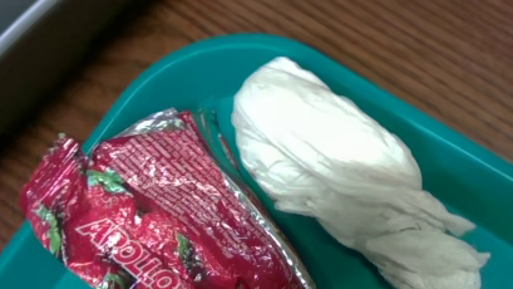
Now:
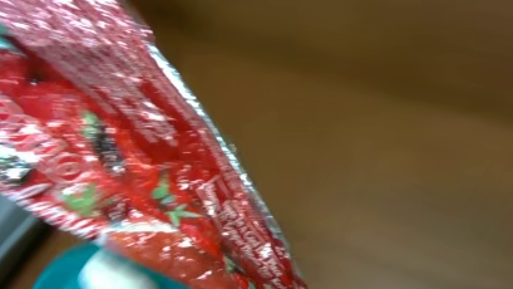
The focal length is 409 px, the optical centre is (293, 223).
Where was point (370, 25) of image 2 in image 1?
out of view
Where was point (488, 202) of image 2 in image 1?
out of view
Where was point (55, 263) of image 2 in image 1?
[173, 57]
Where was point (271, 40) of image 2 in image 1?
out of view
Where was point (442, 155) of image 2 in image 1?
out of view
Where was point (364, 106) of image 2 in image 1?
out of view
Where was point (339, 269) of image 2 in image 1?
out of view
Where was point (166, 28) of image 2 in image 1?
out of view
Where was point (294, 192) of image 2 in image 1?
out of view
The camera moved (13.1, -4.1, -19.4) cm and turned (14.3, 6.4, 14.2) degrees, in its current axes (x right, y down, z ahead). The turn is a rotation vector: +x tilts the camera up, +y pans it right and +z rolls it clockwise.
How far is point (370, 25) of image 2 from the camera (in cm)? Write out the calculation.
In image 1: out of view, so can't triangulate
Depth by eye ≈ 32.9 cm
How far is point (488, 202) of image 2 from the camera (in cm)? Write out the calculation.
In image 1: out of view, so can't triangulate
Depth by eye ≈ 34.3 cm
